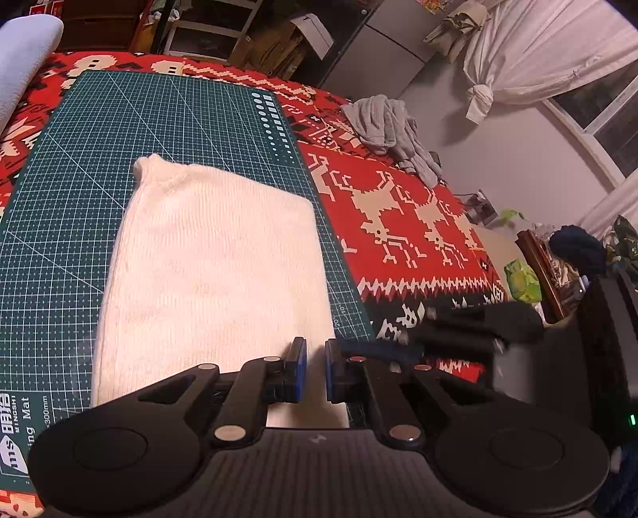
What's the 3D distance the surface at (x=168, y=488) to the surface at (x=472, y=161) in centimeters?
165.5 cm
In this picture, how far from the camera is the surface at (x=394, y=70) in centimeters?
138.8 cm
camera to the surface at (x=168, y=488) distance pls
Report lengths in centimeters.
3.9 cm
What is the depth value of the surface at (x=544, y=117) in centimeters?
93.2 cm
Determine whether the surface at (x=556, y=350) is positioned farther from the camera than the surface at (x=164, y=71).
no
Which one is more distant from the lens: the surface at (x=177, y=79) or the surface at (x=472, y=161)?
the surface at (x=472, y=161)
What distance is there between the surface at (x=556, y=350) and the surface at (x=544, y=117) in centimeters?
145.5 cm
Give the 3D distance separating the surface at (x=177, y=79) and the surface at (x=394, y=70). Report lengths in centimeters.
157.7 cm
